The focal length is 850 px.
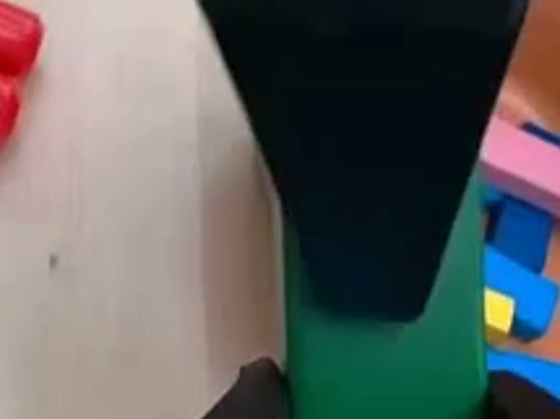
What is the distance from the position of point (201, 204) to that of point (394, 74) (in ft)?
0.868

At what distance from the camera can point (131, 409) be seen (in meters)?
0.292

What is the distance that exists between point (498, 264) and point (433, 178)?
267mm

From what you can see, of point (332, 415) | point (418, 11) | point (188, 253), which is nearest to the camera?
point (418, 11)

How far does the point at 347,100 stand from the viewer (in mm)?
77

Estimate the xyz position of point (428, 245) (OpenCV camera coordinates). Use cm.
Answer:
(1.6, 0.4, 8.8)

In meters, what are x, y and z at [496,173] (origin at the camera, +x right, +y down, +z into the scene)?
(0.090, -0.015, 0.348)

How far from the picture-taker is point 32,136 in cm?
33.0

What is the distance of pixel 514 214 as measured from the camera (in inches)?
13.98

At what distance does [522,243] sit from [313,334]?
27.1 centimetres

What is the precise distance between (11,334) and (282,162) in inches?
9.28

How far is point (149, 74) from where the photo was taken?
357 millimetres

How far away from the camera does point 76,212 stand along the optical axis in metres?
0.320

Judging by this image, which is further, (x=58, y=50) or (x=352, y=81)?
(x=58, y=50)

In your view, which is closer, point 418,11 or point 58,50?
point 418,11

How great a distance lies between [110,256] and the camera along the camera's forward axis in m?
0.316

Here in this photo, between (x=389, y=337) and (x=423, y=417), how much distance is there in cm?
1.0

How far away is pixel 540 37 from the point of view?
37.9 cm

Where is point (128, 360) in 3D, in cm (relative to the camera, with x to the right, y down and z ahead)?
(-5.3, 5.4, 30.0)

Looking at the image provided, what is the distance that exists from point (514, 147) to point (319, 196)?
28.3cm

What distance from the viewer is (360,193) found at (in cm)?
8.4

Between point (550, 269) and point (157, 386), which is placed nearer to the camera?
point (157, 386)

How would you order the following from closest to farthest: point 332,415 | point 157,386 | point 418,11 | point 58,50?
point 418,11 < point 332,415 < point 157,386 < point 58,50
